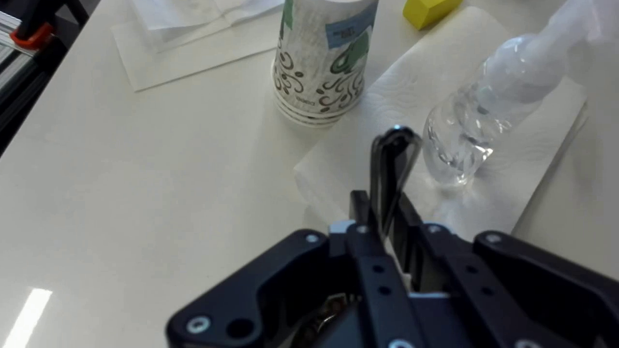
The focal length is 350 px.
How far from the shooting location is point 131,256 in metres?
0.28

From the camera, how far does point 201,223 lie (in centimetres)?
29.2

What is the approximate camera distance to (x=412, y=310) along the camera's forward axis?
0.263ft

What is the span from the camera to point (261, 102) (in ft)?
1.11

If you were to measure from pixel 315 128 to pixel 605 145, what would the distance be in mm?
299

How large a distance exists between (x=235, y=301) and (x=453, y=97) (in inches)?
9.78

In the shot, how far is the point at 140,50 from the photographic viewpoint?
34.4 cm

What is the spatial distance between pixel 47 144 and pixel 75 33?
0.23 metres

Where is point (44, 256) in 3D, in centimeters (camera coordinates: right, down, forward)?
(-20.3, 6.2, 27.0)

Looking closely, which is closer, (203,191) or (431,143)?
(203,191)

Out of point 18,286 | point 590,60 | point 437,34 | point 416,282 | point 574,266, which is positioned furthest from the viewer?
point 590,60

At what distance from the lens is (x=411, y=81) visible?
35.9 centimetres

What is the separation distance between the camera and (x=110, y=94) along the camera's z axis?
325 mm

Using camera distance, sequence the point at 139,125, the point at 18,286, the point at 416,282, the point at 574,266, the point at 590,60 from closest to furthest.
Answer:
the point at 574,266
the point at 416,282
the point at 18,286
the point at 139,125
the point at 590,60

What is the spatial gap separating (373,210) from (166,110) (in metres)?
0.25

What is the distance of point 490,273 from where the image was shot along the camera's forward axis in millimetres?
96

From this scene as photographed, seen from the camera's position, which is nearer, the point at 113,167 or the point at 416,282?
the point at 416,282

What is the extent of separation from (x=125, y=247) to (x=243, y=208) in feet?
0.32

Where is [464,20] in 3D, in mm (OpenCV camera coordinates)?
(164, -168, 384)

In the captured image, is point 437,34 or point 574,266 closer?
point 574,266

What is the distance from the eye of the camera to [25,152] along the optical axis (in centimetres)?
29.7

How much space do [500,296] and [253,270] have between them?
0.07 metres

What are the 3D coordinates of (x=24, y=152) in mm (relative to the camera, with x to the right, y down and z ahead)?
(-240, -19, 297)
